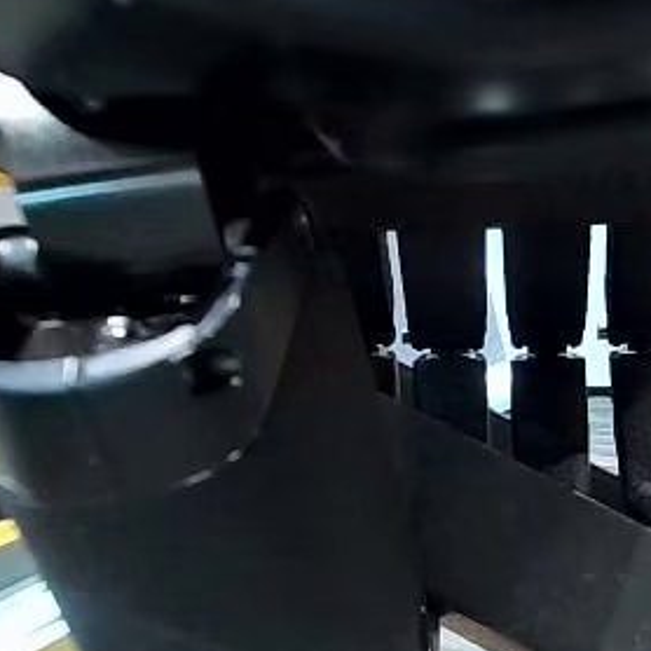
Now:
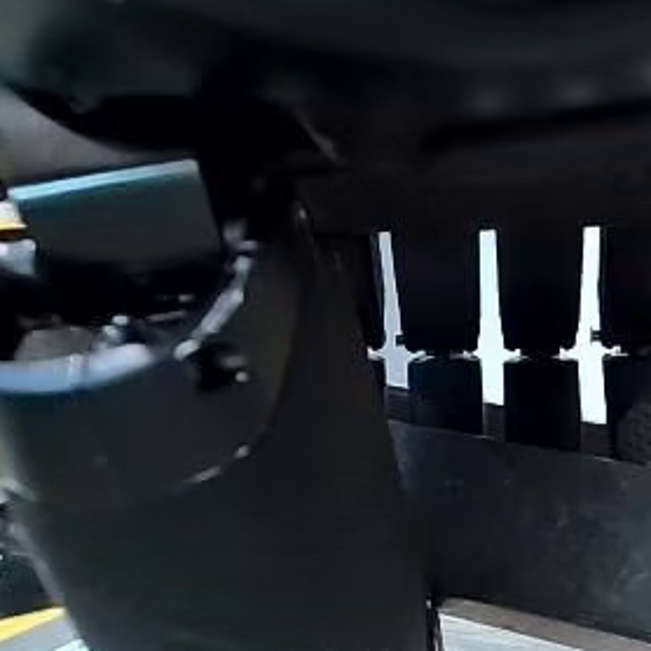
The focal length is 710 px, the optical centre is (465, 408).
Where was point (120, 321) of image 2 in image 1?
moved
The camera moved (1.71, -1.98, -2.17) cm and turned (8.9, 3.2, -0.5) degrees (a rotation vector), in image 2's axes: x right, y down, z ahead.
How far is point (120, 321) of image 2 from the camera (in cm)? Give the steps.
Match in image 1: it moved, so can't triangulate
Estimated depth ≈ 9.1 cm
